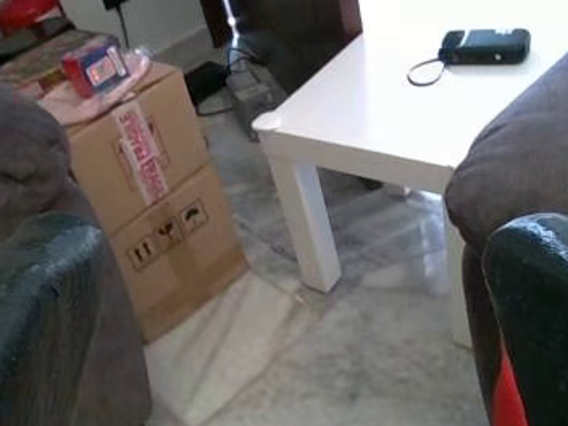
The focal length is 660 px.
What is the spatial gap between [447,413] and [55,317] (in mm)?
920

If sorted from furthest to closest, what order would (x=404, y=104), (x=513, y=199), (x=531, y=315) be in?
(x=404, y=104), (x=513, y=199), (x=531, y=315)

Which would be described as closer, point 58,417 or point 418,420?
point 58,417

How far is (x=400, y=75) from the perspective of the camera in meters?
0.96

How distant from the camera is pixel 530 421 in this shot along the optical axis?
0.09m

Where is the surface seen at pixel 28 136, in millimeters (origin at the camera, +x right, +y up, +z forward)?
(-259, 77, 648)

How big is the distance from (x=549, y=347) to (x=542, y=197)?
351 millimetres

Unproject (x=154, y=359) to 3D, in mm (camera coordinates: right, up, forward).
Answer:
(-221, -247, 1101)

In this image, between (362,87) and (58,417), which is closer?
(58,417)

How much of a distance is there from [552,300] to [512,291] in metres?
0.01

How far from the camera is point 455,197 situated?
0.46m

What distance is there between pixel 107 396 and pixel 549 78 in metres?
0.65

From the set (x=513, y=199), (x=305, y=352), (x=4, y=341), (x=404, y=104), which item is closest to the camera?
(x=4, y=341)

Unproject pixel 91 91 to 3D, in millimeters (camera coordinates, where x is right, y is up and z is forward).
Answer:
(-282, 177, 939)

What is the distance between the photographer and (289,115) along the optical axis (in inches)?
37.28

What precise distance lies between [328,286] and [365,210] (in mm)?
215

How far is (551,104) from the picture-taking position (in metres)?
0.46

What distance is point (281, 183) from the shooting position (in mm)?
1000

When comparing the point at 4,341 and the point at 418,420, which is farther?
the point at 418,420

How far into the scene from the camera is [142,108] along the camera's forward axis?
961 millimetres

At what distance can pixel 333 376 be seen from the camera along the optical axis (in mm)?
1001

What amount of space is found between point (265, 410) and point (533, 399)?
3.063 feet

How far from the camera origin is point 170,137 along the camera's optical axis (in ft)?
3.32
